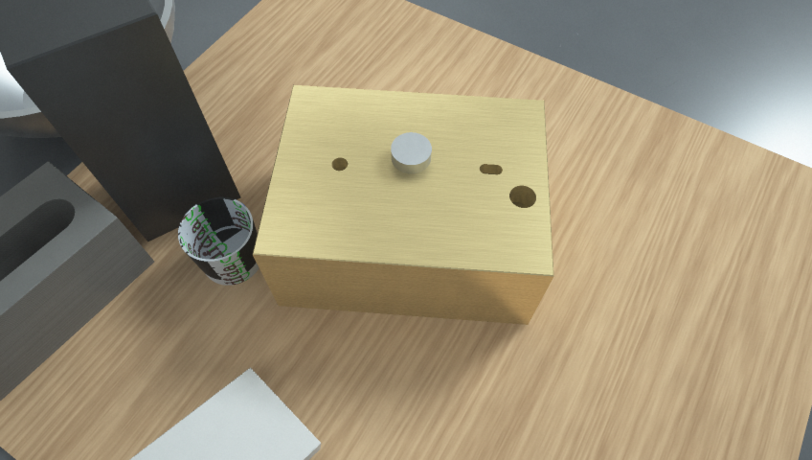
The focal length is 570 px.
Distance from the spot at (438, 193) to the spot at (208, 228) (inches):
5.6
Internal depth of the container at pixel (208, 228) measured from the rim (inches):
1.2
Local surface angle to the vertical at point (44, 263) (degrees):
90
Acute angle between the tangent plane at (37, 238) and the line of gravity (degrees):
0
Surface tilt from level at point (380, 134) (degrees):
0
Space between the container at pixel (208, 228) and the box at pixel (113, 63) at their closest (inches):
0.7
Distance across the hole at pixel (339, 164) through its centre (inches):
0.3
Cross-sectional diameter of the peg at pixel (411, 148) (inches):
0.8
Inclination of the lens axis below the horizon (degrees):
60
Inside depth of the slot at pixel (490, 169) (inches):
0.3
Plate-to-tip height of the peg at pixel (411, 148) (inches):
0.3
